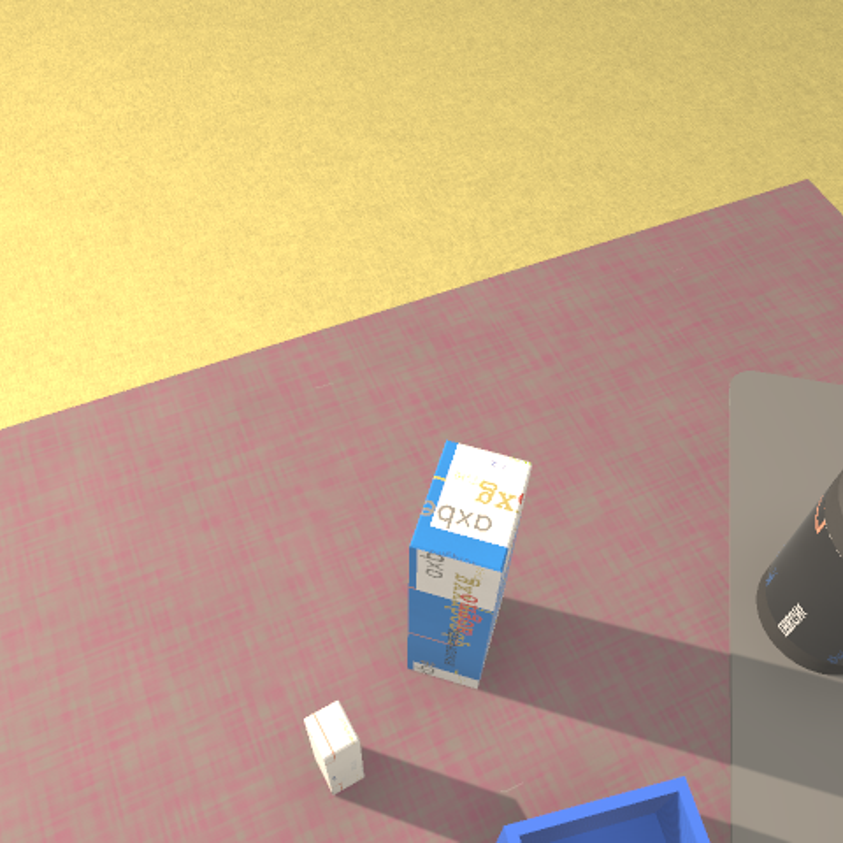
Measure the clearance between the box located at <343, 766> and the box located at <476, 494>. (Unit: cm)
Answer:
Approximately 4 cm.
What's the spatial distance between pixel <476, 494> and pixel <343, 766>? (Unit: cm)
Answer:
Approximately 14 cm.
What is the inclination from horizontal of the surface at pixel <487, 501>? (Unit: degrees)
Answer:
Approximately 0°.
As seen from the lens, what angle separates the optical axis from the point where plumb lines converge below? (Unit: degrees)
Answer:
Approximately 34°.
